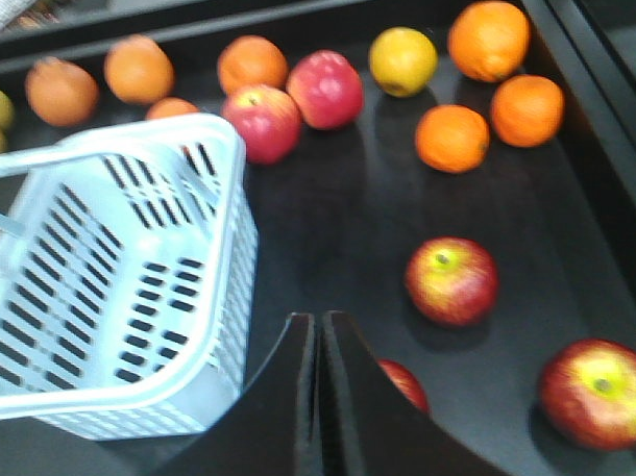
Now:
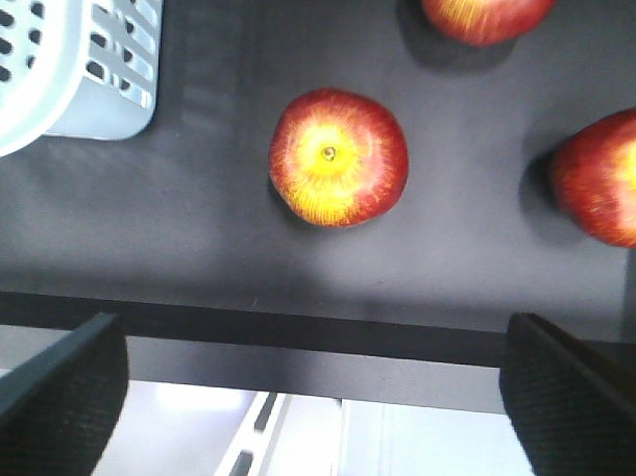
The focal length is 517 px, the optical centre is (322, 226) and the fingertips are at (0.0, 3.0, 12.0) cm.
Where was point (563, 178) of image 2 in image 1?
[542, 398]
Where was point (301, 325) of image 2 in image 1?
out of view
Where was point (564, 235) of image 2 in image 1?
[579, 464]
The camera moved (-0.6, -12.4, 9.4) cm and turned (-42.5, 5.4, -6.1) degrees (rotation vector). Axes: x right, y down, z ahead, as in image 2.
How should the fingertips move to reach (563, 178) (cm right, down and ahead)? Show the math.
Match in image 1: (542, 398)
Lens distortion: small
Without the rotation = (542, 398) rotated by (42.5, -5.4, 6.1) degrees = (491, 17)
Parallax in y = 17 - 178 = -161 px
Pixels from centre = 17 - 226 = -209 px
Depth = (focal length × move down - pixels from centre × move ahead) / parallax = (517 × (-12.4) - (-209) × 9.4) / (-161) = (-6410.8 - (-1964.6)) / (-161) = -4446.2 / (-161) = 27.6 cm
Right of the camera ≈ 12.7 cm
Down from the camera ≈ -2.6 cm
From the fingertips = (right, down, depth) - fingertips = (12.7, -2.6, 27.6) - (0.0, 3.0, 12.0) = (12.7, -5.6, 15.6) cm
Would the fingertips close on that exact spot? no
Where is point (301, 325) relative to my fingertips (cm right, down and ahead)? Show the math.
Match in image 1: out of view, so can't triangulate
Estimated depth ≈ 31.7 cm
Right of the camera = (x - centre x) × depth / focal length = (301 - 322) × 31.7 / 517 = -1.3 cm
Down from the camera = (y - centre y) × depth / focal length = (325 - 226) × 31.7 / 517 = 6.1 cm
From the fingertips = (right, down, depth) - fingertips = (-1.3, 6.1, 31.7) - (0.0, 3.0, 12.0) = (-1.3, 3.1, 19.7) cm
Would the fingertips close on that exact spot? no
